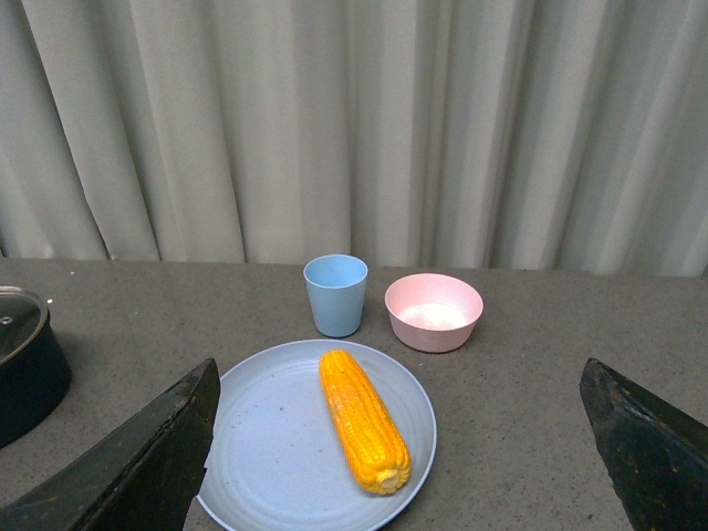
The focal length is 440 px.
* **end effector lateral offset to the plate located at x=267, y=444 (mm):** left: 90
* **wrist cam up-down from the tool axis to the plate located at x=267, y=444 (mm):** down: 277
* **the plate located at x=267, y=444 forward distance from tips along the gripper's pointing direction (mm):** 198
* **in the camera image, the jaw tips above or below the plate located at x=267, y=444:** above
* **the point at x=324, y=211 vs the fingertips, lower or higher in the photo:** higher
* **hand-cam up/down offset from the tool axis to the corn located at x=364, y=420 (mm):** down: 233
